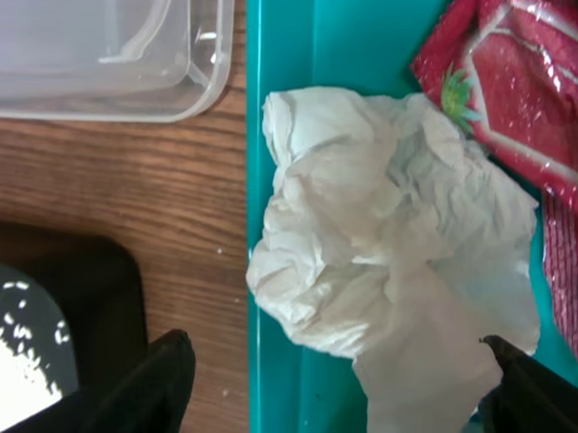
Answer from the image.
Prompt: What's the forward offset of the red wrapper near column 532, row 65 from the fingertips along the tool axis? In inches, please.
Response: In the gripper's forward direction, the gap from the tips to the red wrapper near column 532, row 65 measures 1.2in.

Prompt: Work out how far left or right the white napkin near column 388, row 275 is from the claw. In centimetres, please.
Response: For the fingers to line up with the white napkin near column 388, row 275, the hand should shift 1.4cm to the right.

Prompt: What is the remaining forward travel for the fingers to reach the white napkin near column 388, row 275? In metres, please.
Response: Ignoring sideways offset, the white napkin near column 388, row 275 is ahead of the fingertips along the gripper's pointing direction by 0.015m.

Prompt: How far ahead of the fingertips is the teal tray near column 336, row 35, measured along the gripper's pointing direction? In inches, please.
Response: The forward distance from the fingertips along the tool axis to the teal tray near column 336, row 35 is 2.6in.

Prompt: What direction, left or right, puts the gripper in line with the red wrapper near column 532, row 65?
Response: To reach the red wrapper near column 532, row 65, the hand has to go right.

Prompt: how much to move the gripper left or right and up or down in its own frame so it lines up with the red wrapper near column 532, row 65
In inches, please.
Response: Aligning the claw with the red wrapper near column 532, row 65 in the gripper's frame takes 1.9in to the right and 2.4in up.

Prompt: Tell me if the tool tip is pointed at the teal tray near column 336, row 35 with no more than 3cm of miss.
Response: no

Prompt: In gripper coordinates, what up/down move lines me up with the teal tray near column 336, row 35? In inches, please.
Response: The up/down offset of the teal tray near column 336, row 35 from the tool axis, in the tool frame, is 2.6in up.

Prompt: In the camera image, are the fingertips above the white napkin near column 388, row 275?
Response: No.

